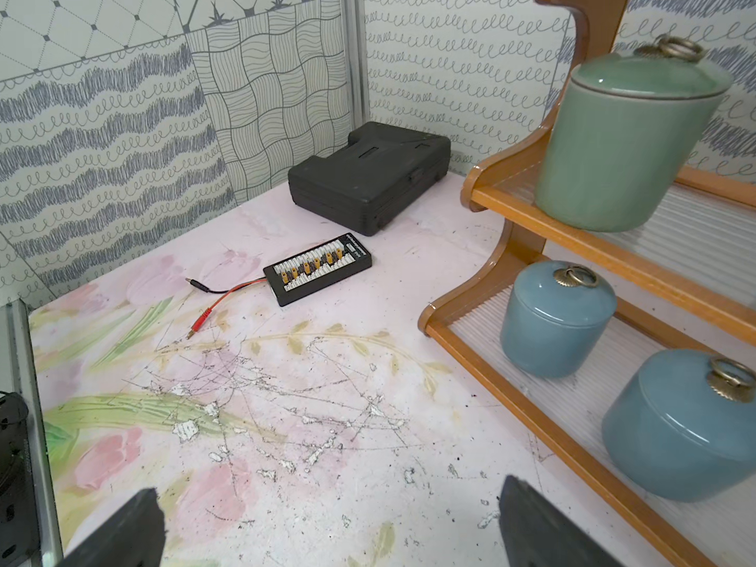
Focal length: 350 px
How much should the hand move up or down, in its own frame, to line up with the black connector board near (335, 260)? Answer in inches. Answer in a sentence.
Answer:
Shift 3.1 inches down.
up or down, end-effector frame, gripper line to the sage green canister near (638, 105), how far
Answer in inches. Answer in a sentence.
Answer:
Nudge it 3.7 inches up.
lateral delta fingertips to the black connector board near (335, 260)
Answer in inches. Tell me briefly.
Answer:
0.2 inches to the right or so.
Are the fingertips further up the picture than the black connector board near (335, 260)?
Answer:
No.
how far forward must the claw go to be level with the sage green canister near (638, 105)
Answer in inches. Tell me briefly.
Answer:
6.4 inches or so.
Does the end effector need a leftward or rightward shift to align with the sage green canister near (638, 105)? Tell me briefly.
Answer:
Right for the sage green canister near (638, 105).
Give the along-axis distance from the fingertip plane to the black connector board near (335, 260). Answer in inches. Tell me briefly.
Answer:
15.8 inches from the fingertips.
